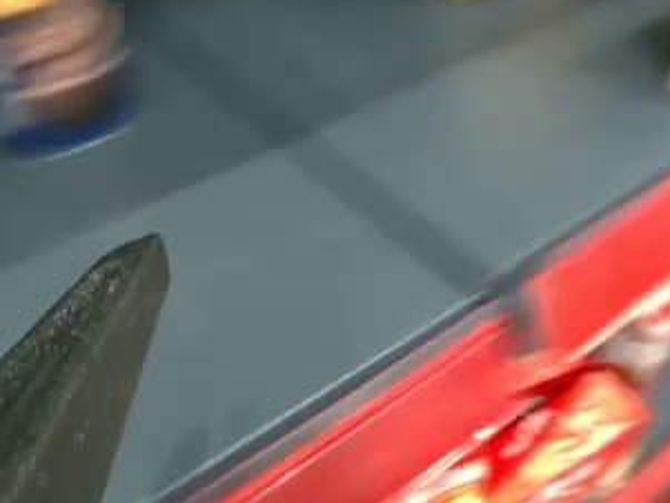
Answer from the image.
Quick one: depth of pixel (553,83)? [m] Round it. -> 0.35 metres
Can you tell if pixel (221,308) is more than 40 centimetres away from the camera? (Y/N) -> N
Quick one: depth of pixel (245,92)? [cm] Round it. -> 35 centimetres
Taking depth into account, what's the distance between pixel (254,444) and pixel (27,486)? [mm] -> 137 millimetres
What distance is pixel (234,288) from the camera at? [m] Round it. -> 0.26 metres
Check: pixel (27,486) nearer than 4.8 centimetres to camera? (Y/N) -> N
